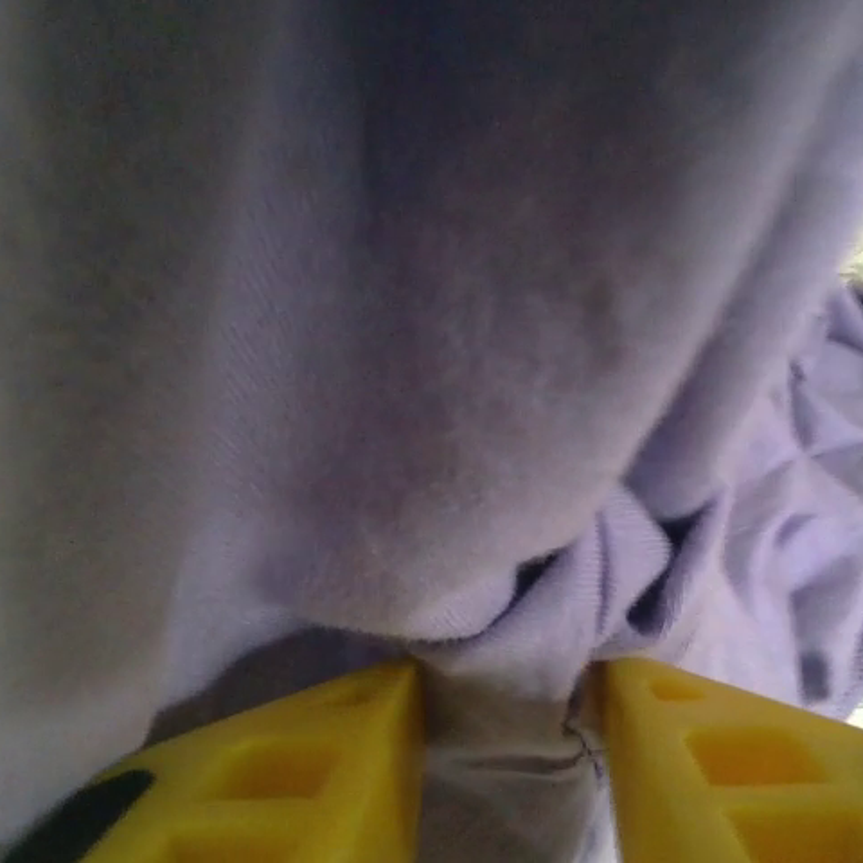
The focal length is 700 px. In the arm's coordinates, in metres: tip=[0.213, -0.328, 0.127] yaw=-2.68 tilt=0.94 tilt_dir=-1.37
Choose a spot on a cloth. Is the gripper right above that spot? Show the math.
Cloth: pixel (229, 457)
Spot straight below the gripper: (514, 688)
Error right in the image ≈ -0.038 m
Error up in the image ≈ 0.017 m
Image right, in the arm's axes = (cos(yaw), sin(yaw)) = (cos(-2.68), sin(-2.68)) = (-0.895, -0.445)
Image up, in the arm's axes = (-sin(yaw), cos(yaw)) = (0.445, -0.895)
Move = error right × image right + error up × image up = -0.038 × (-0.895, -0.445) + 0.017 × (0.445, -0.895) = (0.042, 0.002) m
Target = tip + move = (0.213, -0.328) + (0.042, 0.002) = (0.255, -0.326) m
Length of the move = √(0.042² + 0.002²) = 0.042 m
Lined up (within 0.02 m)? 0.042 ≥ 0.02, so no
